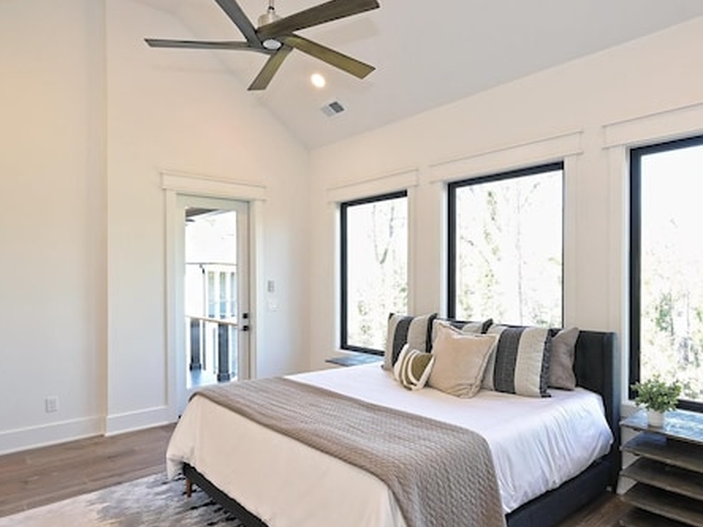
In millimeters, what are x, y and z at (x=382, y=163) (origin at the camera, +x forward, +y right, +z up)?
(4920, 324, 1004)

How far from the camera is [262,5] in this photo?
4.20 meters

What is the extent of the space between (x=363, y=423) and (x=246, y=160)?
149 inches

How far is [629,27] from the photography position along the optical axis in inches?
119

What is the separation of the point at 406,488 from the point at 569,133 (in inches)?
109

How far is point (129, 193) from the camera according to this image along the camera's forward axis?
15.3 feet

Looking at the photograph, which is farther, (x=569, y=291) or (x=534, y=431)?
(x=569, y=291)

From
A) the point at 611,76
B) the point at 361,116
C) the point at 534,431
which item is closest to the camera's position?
the point at 534,431

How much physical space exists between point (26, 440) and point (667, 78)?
218 inches

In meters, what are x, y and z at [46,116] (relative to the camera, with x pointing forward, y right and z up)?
(4.38, -2.64, 1.27)

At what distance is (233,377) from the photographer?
5692 mm

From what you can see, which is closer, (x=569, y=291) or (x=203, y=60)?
(x=569, y=291)

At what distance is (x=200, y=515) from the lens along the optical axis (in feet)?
9.52

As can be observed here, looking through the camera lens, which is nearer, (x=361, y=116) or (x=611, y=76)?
(x=611, y=76)

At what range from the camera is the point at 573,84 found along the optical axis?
3.38m

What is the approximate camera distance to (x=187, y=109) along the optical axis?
5030 millimetres

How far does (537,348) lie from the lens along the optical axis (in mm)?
3006

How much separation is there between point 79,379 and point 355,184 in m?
3.23

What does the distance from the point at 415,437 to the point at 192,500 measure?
1.77m

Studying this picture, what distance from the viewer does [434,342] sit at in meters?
3.47

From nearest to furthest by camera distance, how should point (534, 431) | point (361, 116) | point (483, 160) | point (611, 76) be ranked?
point (534, 431), point (611, 76), point (483, 160), point (361, 116)

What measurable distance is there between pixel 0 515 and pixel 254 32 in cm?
320

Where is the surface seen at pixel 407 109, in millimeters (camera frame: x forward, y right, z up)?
(4546, 536, 1431)
